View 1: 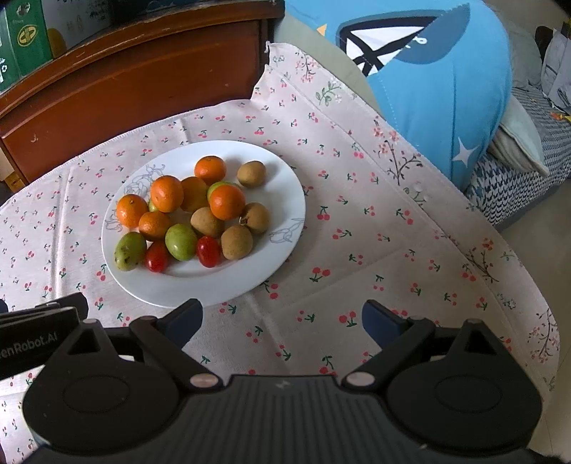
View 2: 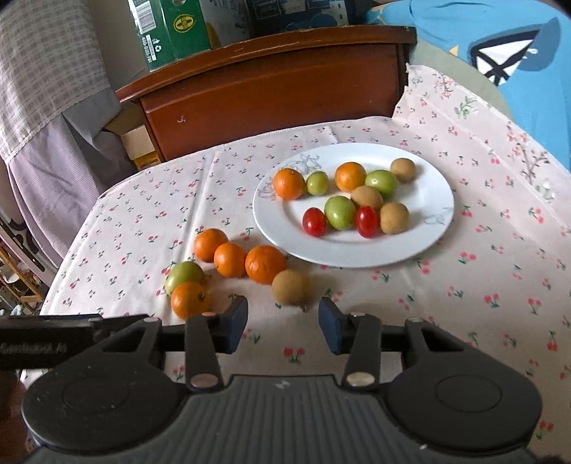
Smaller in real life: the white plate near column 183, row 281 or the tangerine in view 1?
tangerine

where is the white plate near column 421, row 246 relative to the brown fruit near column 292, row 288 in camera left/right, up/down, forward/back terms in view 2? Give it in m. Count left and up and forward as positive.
[-0.104, 0.029, 0.006]

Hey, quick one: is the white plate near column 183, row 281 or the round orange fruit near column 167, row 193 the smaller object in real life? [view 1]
round orange fruit

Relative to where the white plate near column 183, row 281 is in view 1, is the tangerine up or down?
up

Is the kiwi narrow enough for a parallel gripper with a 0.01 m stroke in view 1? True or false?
False

